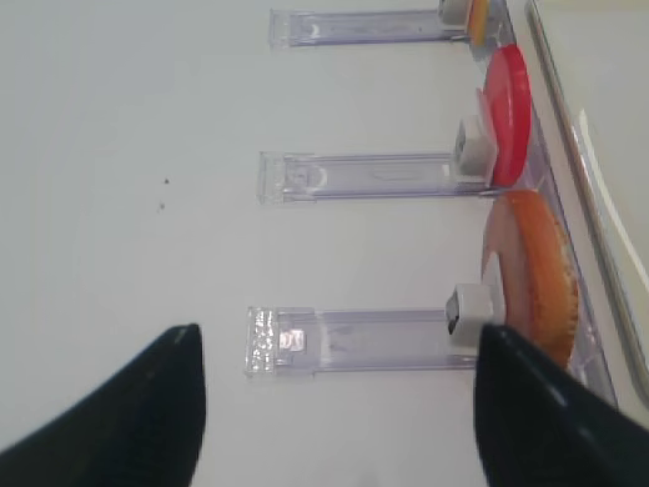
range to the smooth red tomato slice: 0.340 m
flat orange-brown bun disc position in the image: 541,272
